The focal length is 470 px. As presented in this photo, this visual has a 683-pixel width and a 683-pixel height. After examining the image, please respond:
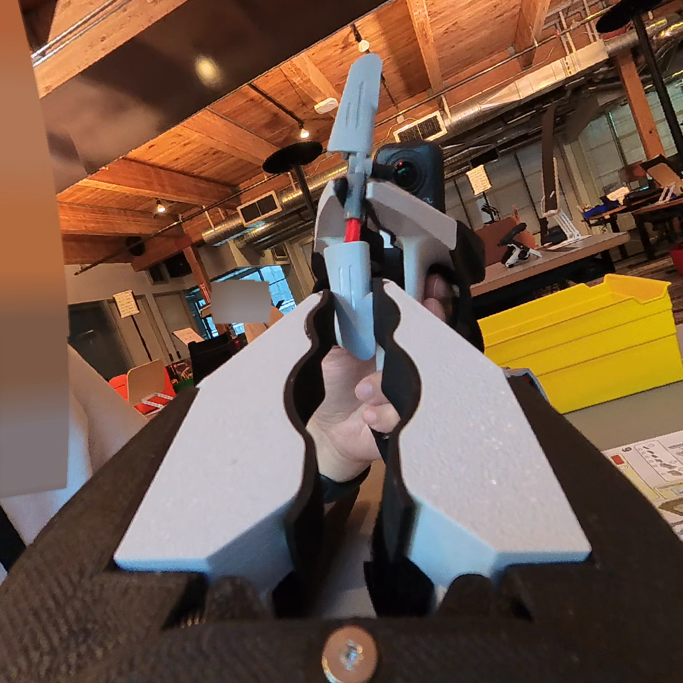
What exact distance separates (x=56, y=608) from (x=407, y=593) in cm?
27.3

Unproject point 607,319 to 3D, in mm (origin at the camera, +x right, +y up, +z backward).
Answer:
(272, 23, -465)

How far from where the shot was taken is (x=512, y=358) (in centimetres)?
49.8

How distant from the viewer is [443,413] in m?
0.087

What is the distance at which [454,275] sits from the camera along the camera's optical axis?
0.218 m

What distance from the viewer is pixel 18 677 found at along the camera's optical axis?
0.055 m

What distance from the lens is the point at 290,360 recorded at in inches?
4.01

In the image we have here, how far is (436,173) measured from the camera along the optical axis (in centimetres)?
29.0

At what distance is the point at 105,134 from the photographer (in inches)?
129.71

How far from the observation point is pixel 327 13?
2699mm

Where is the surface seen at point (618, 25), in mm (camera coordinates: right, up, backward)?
(1699, 1933, -2749)

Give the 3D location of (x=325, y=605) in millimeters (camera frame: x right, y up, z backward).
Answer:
(-10, -188, -340)

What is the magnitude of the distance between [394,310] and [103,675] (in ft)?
0.299

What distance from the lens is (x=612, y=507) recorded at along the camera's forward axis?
6.9 centimetres
